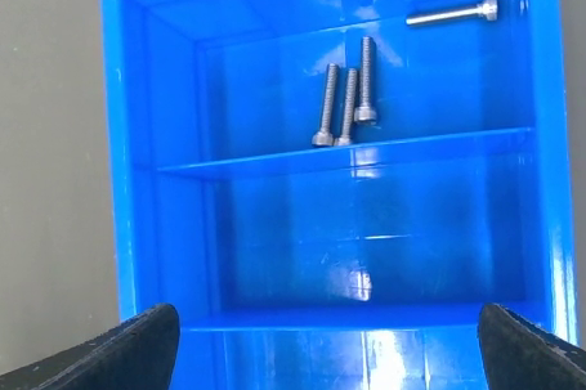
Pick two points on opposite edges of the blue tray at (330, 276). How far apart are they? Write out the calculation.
Real size ≈ 19.7 cm
Edges: (118, 255), (570, 230)
Size in the image = √((570 - 118)² + (255 - 230)²) = 453 px
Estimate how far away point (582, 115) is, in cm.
26.0
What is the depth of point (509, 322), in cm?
12.6
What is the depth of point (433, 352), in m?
0.281
